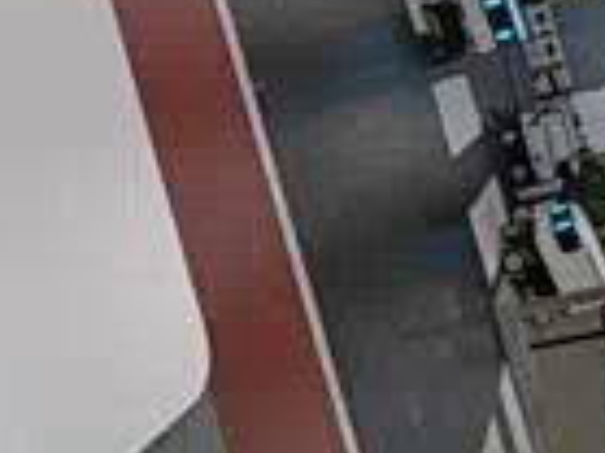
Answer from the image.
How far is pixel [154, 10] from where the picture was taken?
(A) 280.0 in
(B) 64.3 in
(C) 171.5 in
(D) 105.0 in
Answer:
D
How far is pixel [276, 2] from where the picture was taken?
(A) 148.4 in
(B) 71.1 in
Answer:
A
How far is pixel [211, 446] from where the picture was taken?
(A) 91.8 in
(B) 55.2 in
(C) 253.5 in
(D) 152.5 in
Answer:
A
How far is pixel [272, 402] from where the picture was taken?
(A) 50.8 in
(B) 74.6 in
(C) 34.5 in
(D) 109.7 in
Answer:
D
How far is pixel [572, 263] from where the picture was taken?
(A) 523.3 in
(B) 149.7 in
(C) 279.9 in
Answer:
C
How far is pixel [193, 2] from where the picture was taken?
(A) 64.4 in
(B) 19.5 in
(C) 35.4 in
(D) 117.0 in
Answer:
D
